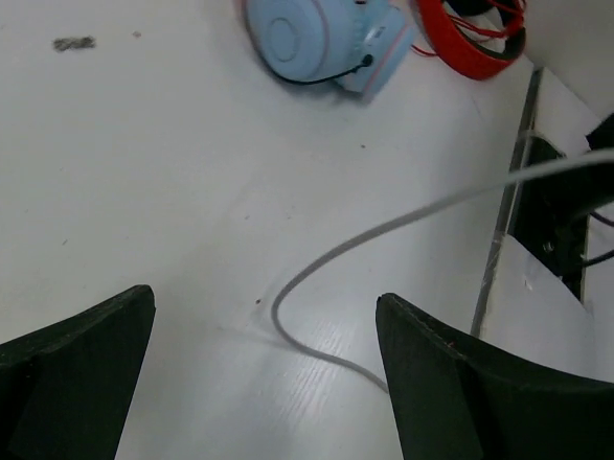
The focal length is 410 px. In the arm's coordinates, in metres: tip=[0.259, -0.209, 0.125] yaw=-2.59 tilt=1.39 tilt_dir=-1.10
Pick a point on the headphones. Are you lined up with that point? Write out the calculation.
Headphones: at (349, 42)
Going straight down, the gripper lands at: (194, 365)
Error right in the picture ≈ 0.083 m
Error up in the picture ≈ 0.249 m
Picture right, in the arm's axes = (cos(yaw), sin(yaw)) = (cos(-2.59), sin(-2.59)) = (-0.852, -0.524)
Picture up, in the arm's axes = (-sin(yaw), cos(yaw)) = (0.524, -0.852)
Move = error right * picture right + error up * picture up = 0.083 * (-0.852, -0.524) + 0.249 * (0.524, -0.852) = (0.060, -0.256) m
Target = tip + move = (0.259, -0.209) + (0.060, -0.256) = (0.319, -0.465) m
Distance to move = sqrt(0.060^2 + (-0.256)^2) = 0.263 m
Lined up (within 0.02 m)? 0.263 >= 0.02, so no
